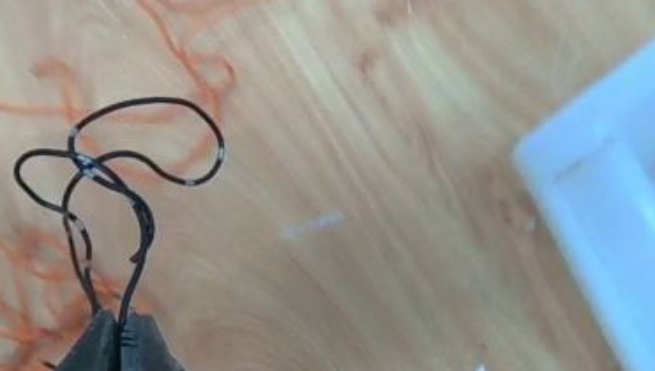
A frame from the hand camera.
Camera-wise, the spot at pixel (516, 133) or the spot at pixel (652, 343), which is closer? The spot at pixel (652, 343)
From where this photo was taken, how far away is the spot at pixel (535, 359)? Roughly is fine. Say it as you would aloud. Twenty-five centimetres
depth from camera for the spot at pixel (491, 37)
Roughly is fine. Say it as you would aloud. Twenty-nine centimetres
depth from camera for the spot at pixel (156, 221)
Roughly is fine. Say it as you would aloud. Twenty-seven centimetres
Find out if the spot at pixel (426, 177) is farther than 50 centimetres from the camera
True or false? False
